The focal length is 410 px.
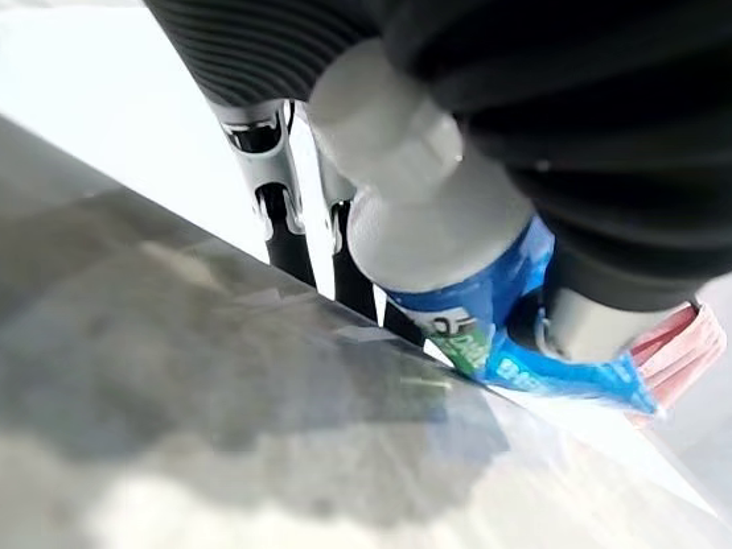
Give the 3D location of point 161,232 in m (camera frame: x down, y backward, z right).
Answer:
(-0.012, -0.125, -0.059)

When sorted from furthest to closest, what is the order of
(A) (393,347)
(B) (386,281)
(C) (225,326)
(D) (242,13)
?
(A) (393,347), (C) (225,326), (B) (386,281), (D) (242,13)

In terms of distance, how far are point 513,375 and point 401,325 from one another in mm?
46

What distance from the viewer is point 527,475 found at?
6.19 inches

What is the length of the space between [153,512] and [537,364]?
0.118 meters

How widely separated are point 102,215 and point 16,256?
0.024 meters

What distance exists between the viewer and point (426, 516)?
10.5cm

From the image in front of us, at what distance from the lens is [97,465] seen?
0.245ft

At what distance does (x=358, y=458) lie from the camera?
112 mm

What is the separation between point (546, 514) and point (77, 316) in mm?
163

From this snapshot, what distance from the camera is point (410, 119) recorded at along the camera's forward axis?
0.060 meters

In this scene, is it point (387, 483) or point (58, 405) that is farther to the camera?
point (387, 483)

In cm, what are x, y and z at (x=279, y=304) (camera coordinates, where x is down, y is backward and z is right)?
(1.1, -14.6, -3.0)

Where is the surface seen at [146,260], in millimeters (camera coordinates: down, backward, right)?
(-4, -119, -61)

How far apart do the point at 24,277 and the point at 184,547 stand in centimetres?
6.9

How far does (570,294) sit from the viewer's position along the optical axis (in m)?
0.080

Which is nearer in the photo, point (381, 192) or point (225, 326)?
point (381, 192)

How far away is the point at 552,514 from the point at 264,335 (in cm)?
12.6

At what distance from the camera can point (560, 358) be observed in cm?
10.4

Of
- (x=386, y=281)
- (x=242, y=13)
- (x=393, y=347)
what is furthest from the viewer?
(x=393, y=347)

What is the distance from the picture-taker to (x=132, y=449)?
3.18 inches

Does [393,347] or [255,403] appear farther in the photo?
[393,347]

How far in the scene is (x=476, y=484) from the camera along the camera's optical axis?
0.132 metres
